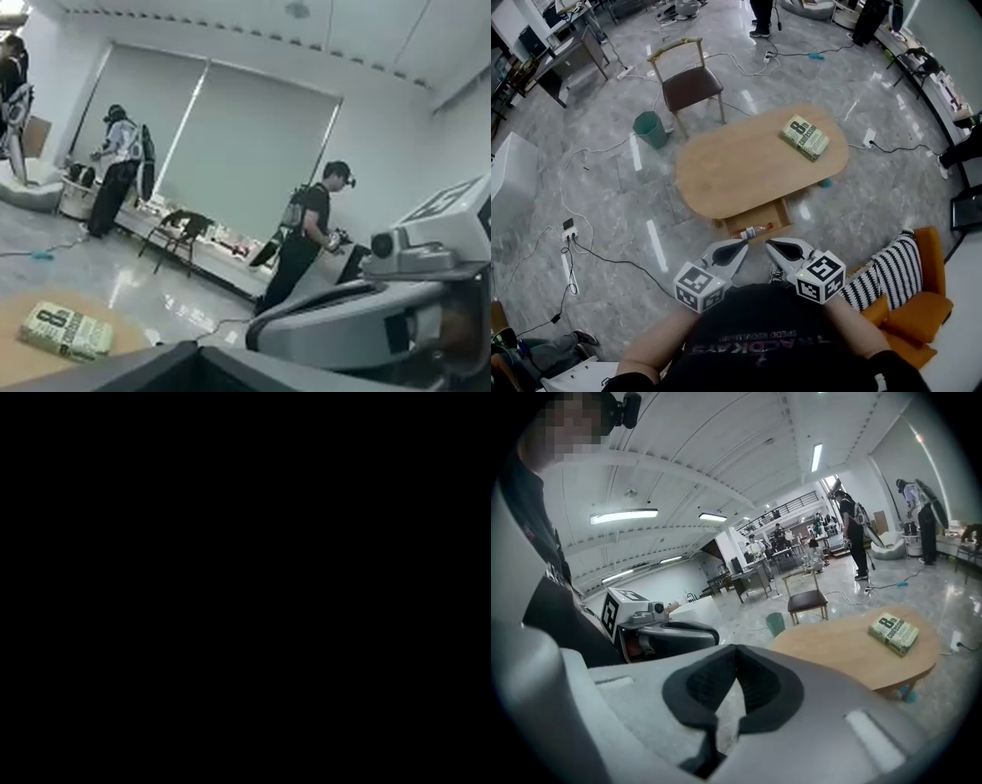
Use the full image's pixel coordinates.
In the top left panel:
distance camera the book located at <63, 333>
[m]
0.66m
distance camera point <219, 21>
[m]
3.30m
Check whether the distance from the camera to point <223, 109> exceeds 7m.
no
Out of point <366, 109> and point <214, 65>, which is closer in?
point <366, 109>
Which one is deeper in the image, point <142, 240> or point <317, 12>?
point <142, 240>
